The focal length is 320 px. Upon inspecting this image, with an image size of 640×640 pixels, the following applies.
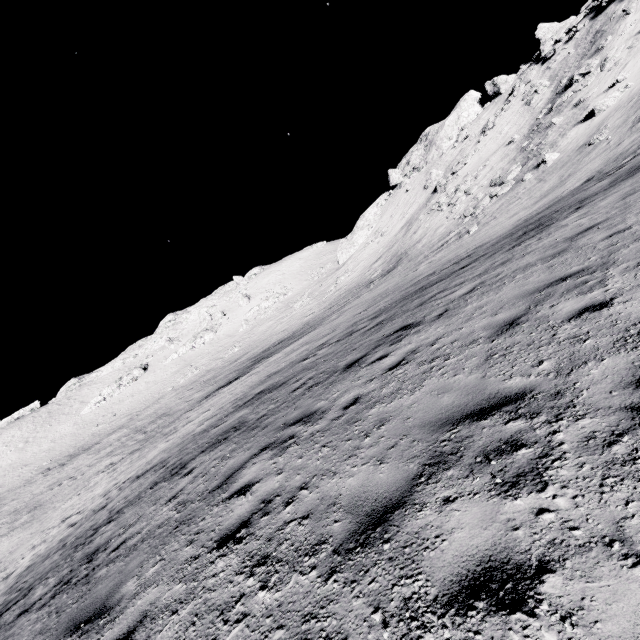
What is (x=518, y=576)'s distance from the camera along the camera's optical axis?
191cm

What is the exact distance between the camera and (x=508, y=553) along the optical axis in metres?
2.05

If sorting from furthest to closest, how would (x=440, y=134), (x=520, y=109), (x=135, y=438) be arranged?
(x=440, y=134) → (x=520, y=109) → (x=135, y=438)

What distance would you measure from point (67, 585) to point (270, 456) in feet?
17.5

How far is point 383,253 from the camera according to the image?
147ft

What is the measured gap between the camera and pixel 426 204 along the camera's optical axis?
4191 centimetres

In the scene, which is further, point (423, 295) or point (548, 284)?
point (423, 295)

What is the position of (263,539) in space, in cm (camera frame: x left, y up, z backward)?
(64, -250, -364)

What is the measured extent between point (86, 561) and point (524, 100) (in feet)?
157

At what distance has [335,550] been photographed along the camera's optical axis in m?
2.88

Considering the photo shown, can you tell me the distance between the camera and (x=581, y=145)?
2097cm

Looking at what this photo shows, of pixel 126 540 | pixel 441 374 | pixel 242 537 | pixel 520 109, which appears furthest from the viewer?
pixel 520 109

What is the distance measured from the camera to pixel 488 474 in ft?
8.92

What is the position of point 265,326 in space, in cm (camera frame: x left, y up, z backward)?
(930, -111, -5462)

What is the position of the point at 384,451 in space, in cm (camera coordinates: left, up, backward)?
(-79, -160, -390)

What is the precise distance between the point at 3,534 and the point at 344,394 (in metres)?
37.9

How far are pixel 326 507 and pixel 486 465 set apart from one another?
68.6 inches

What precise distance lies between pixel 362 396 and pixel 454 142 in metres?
53.4

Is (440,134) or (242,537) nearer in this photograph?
(242,537)

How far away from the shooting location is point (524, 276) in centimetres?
768

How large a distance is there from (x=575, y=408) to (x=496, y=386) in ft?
3.30

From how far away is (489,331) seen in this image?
18.5 feet

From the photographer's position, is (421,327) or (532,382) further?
(421,327)
